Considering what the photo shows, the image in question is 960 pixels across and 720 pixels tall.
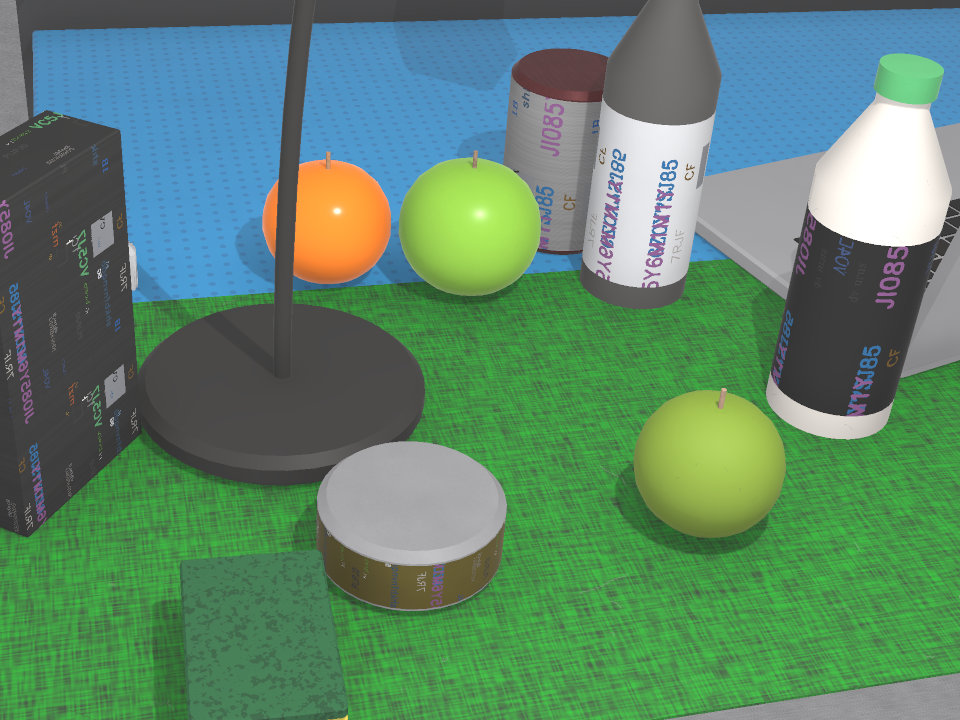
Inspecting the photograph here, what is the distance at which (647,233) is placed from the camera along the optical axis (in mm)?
836

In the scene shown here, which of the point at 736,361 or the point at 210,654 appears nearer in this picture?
the point at 210,654

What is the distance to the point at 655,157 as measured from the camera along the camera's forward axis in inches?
31.86

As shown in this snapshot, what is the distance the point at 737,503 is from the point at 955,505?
0.141 m

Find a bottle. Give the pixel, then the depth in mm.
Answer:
(863, 260), 711 mm

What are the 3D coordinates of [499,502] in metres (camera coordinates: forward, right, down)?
(0.651, 0.009, 0.064)

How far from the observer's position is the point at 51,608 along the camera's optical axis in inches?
24.59

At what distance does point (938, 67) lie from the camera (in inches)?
27.13

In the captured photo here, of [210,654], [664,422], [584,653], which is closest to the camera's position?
[210,654]

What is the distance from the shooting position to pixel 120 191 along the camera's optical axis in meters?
0.651

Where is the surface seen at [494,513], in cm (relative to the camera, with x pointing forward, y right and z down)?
(64.4, 0.6, 6.8)

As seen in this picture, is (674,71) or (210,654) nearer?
(210,654)

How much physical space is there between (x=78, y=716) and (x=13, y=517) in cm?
11.8

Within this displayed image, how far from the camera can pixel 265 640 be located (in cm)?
57.6

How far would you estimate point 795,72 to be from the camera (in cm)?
119.4

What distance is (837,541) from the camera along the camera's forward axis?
70.0 centimetres

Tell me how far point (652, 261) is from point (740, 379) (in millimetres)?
89

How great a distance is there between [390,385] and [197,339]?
109 mm
